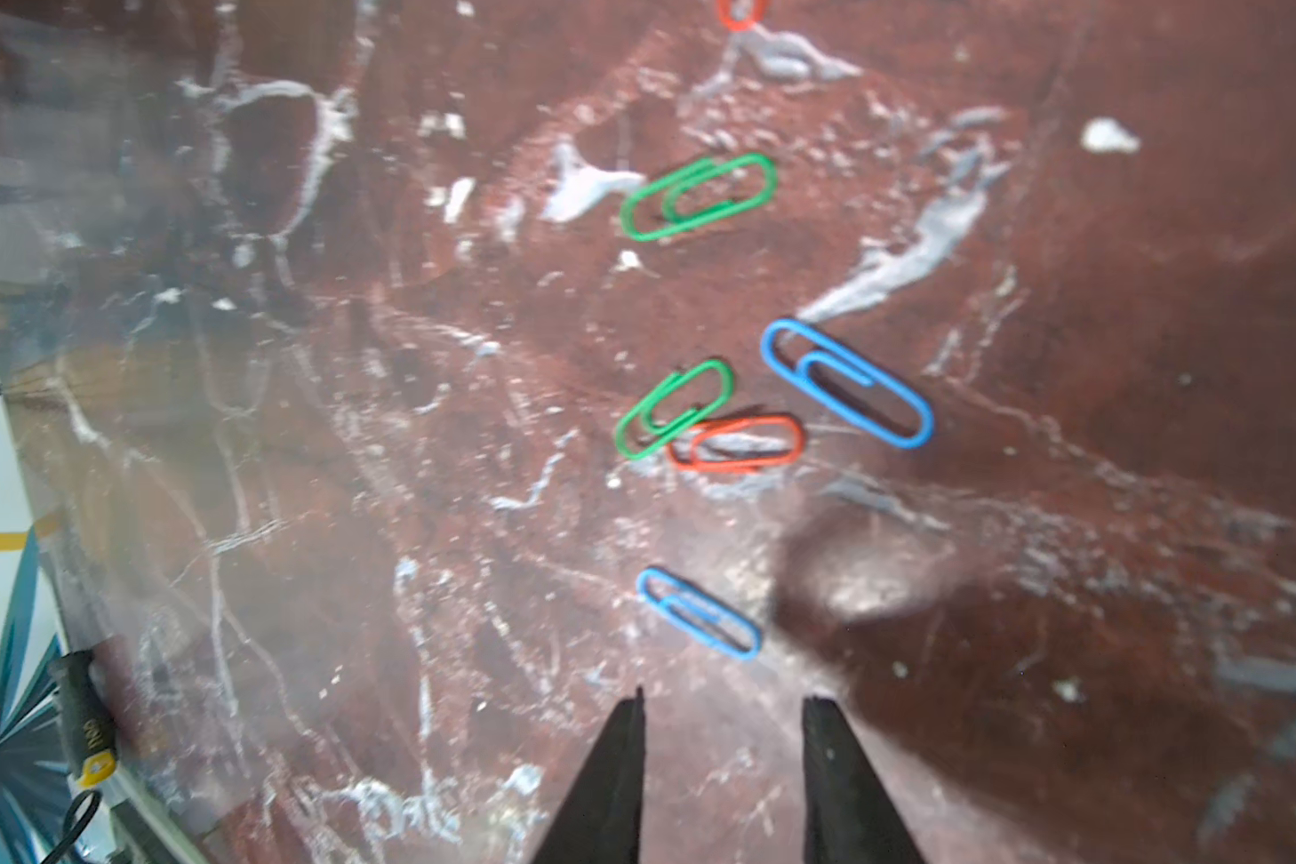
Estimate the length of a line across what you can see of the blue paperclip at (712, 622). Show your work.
Physical size ≈ 2.9 cm
Edges: (639, 573), (759, 654)
Size in pixels = sqrt((759 - 639)^2 + (654 - 573)^2) = 145 px
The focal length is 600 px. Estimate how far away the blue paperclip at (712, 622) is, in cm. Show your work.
Depth = focal length * physical size / size in pixels = 600 * 2.9 / 145 = 12.0 cm
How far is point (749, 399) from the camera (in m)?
0.103
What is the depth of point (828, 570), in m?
0.100
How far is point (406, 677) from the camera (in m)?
0.186
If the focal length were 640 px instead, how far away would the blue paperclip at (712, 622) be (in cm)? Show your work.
Depth = focal length * physical size / size in pixels = 640 * 2.9 / 145 = 12.8 cm
